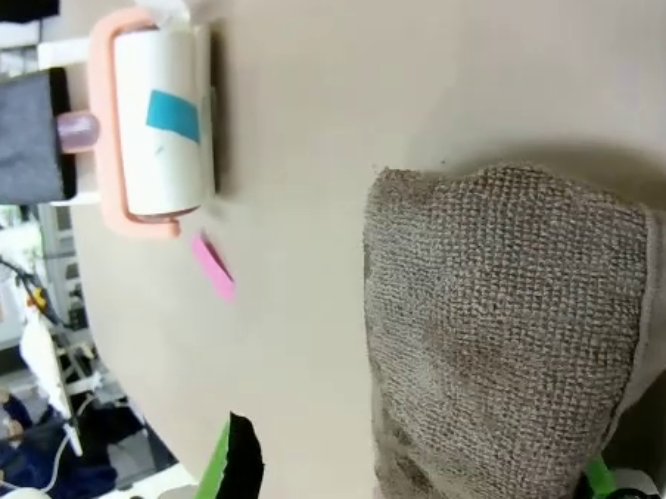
In this picture, how far from the camera is the spot at pixel [578, 421]?
9.6 centimetres
In this picture, how far from the camera is the spot at pixel [292, 449]?
33.7 centimetres
In this picture, how far from the camera is the spot at pixel [102, 389]?
216.2 centimetres
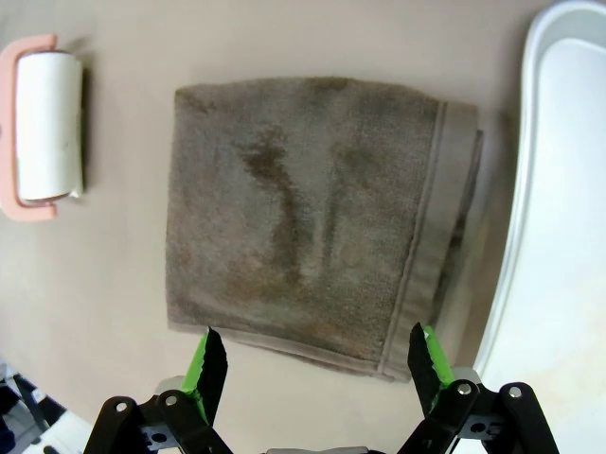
In this picture, how far from the camera is the spot at pixel [556, 167]?
14.5 centimetres
In this picture, how far from the camera is the spot at pixel [356, 119]?
15.9 centimetres
In this picture, how far from the camera is the spot at pixel [416, 160]?
15.5 centimetres
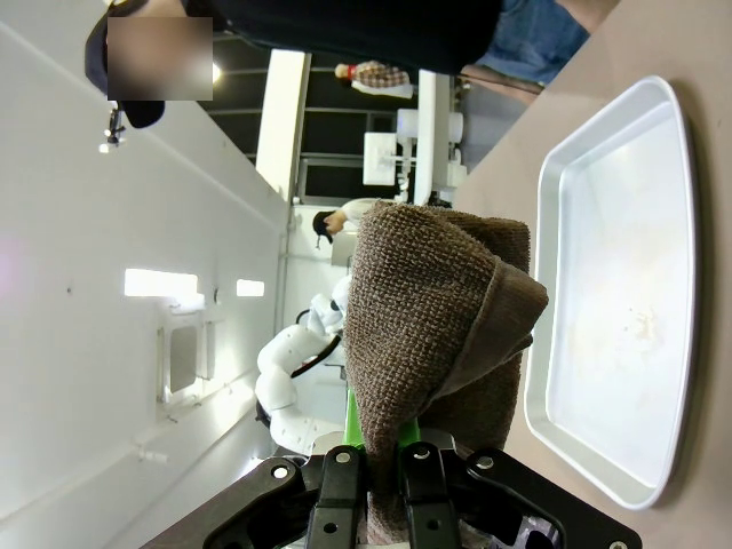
In this picture, how far from the camera is the spot at pixel [126, 249]?
234.3 centimetres
In this picture, how far from the camera is the spot at pixel [643, 285]?
31.7 centimetres
In this picture, how far from the camera is the spot at pixel [41, 216]?
157.1 centimetres
